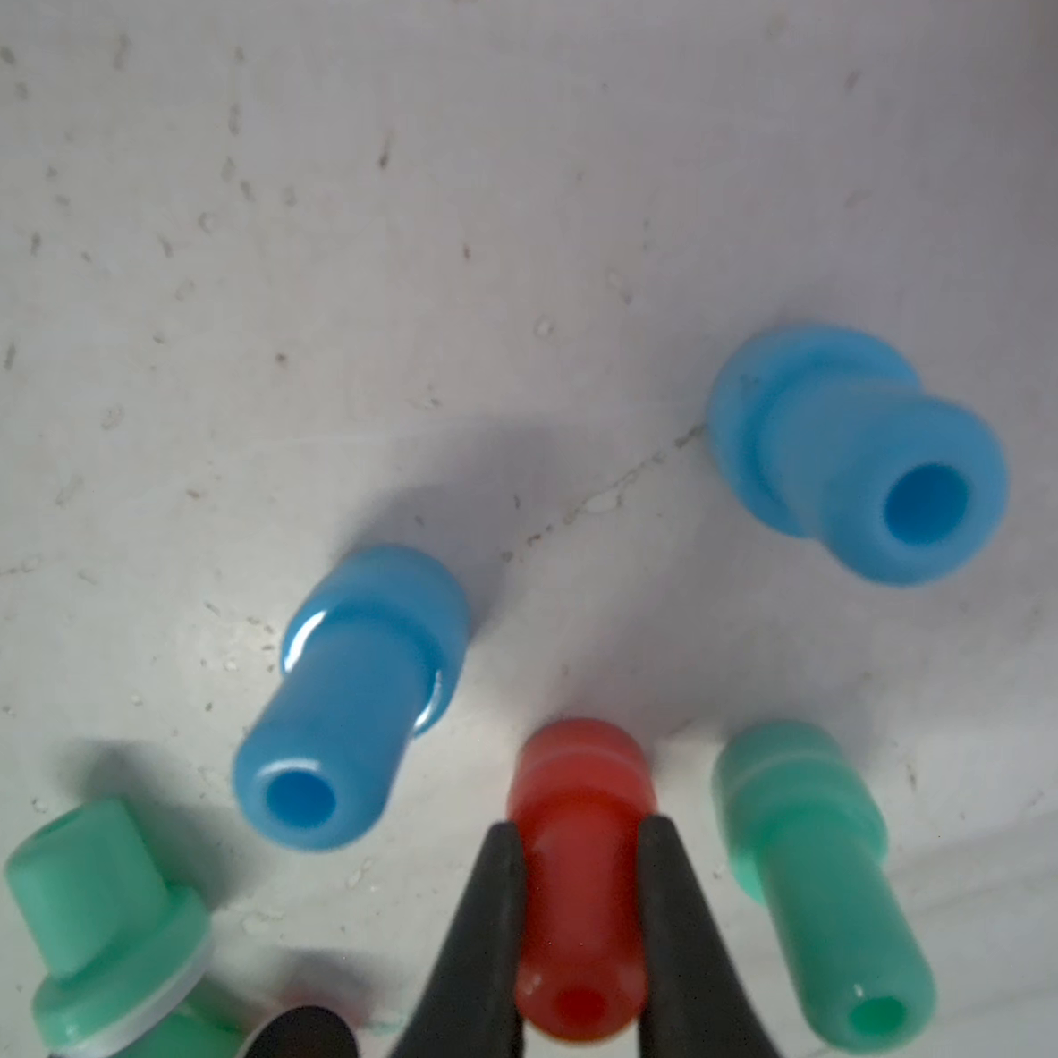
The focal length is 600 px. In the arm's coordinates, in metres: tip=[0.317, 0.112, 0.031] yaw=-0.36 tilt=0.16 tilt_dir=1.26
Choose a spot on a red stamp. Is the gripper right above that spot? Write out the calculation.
Red stamp: at (579, 776)
Going straight down, the gripper lands at: (579, 853)
Error right in the image ≈ 0.000 m
Error up in the image ≈ 0.009 m
Image right, in the arm's axes = (cos(yaw), sin(yaw)) = (cos(-0.36), sin(-0.36)) = (0.936, -0.352)
Image up, in the arm's axes = (-sin(yaw), cos(yaw)) = (0.352, 0.936)
Move = error right × image right + error up × image up = 0.000 × (0.936, -0.352) + 0.009 × (0.352, 0.936) = (0.003, 0.008) m
Target = tip + move = (0.317, 0.112) + (0.003, 0.008) = (0.320, 0.120) m
Distance to move = √(0.003² + 0.008²) = 0.009 m
Lined up (within 0.02 m)? 0.009 < 0.02, so yes
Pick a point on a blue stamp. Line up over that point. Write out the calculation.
Blue stamp: at (359, 693)
Going straight down, the gripper lands at: (579, 853)
Error right in the image ≈ -0.027 m
Error up in the image ≈ 0.035 m
Image right, in the arm's axes = (cos(yaw), sin(yaw)) = (cos(-0.36), sin(-0.36)) = (0.936, -0.352)
Image up, in the arm's axes = (-sin(yaw), cos(yaw)) = (0.352, 0.936)
Move = error right × image right + error up × image up = -0.027 × (0.936, -0.352) + 0.035 × (0.352, 0.936) = (-0.013, 0.042) m
Target = tip + move = (0.317, 0.112) + (-0.013, 0.042) = (0.304, 0.154) m
Distance to move = √((-0.013)² + 0.042²) = 0.044 m
Lined up before moving (within 0.02 m)? 0.044 ≥ 0.02, so no
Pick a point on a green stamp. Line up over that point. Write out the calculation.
Green stamp: at (813, 869)
Going straight down, the gripper lands at: (579, 853)
Error right in the image ≈ 0.035 m
Error up in the image ≈ 0.004 m
Image right, in the arm's axes = (cos(yaw), sin(yaw)) = (cos(-0.36), sin(-0.36)) = (0.936, -0.352)
Image up, in the arm's axes = (-sin(yaw), cos(yaw)) = (0.352, 0.936)
Move = error right × image right + error up × image up = 0.035 × (0.936, -0.352) + 0.004 × (0.352, 0.936) = (0.034, -0.009) m
Target = tip + move = (0.317, 0.112) + (0.034, -0.009) = (0.351, 0.103) m
Distance to move = √(0.034² + (-0.009)²) = 0.035 m
Lined up before moving (within 0.02 m)? 0.035 ≥ 0.02, so no
